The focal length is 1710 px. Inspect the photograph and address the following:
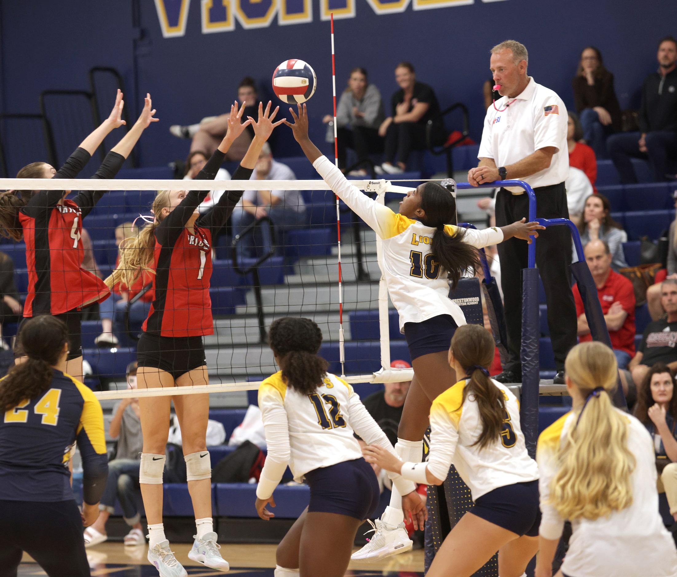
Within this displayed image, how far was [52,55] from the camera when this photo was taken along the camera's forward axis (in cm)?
2569

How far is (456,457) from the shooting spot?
7.60 m

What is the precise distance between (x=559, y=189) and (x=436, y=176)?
1042 centimetres

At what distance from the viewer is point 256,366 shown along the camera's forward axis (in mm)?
17469

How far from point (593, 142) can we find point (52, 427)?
1414 centimetres

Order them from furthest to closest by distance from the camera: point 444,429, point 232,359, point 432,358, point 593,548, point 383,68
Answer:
point 383,68 → point 232,359 → point 432,358 → point 444,429 → point 593,548

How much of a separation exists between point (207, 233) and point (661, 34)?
11.9 metres

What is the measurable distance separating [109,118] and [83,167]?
417 millimetres

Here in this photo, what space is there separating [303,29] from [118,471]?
960 cm

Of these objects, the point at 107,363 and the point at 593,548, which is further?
the point at 107,363

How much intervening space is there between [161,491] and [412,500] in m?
2.06

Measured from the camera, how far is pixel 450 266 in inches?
351

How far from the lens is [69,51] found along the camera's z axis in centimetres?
2553

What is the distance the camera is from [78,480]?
16.5 meters

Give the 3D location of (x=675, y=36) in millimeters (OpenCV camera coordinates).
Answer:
(3960, -2968, 20172)

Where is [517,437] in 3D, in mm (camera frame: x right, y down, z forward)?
(784, 654, 7512)

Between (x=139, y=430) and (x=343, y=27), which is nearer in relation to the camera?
(x=139, y=430)

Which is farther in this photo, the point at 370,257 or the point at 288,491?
the point at 370,257

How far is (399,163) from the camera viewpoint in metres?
20.5

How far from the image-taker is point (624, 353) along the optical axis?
49.7 ft

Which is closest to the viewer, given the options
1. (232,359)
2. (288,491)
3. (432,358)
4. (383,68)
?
(432,358)

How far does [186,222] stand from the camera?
9664mm

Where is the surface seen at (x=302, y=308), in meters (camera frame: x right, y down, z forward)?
(-0.38, 0.21, 17.91)
